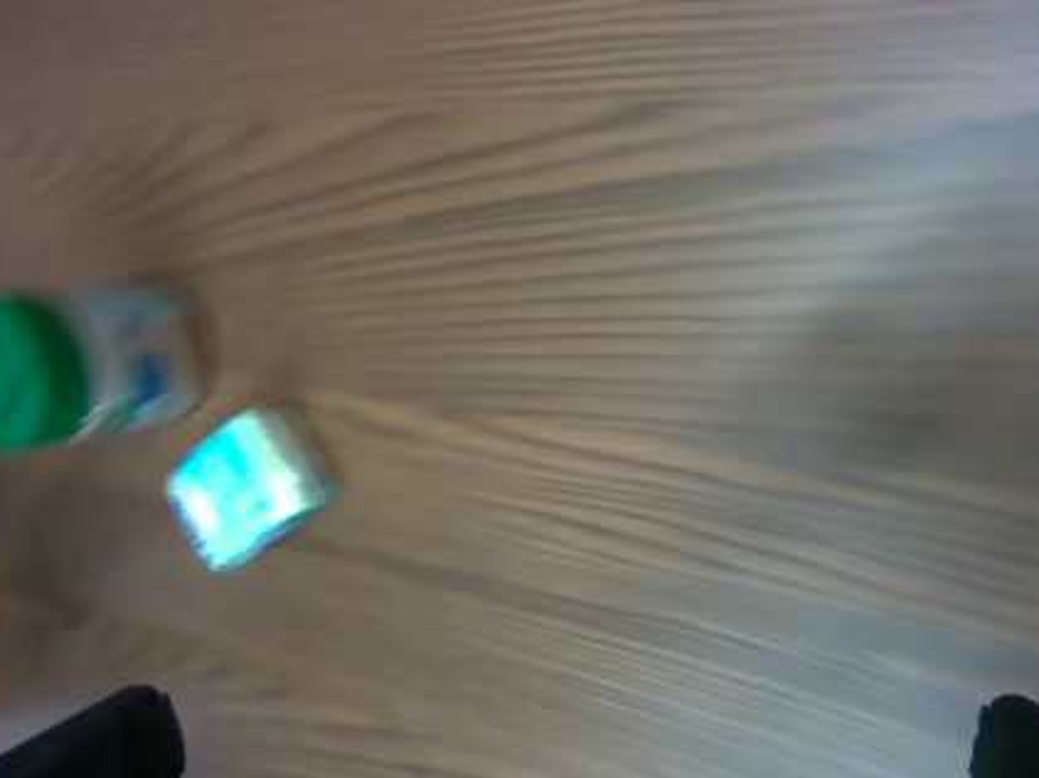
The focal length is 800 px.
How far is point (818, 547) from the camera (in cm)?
28.3
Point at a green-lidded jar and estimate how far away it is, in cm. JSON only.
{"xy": [72, 368], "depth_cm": 33.5}
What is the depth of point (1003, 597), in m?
0.260
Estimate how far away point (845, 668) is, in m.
0.288
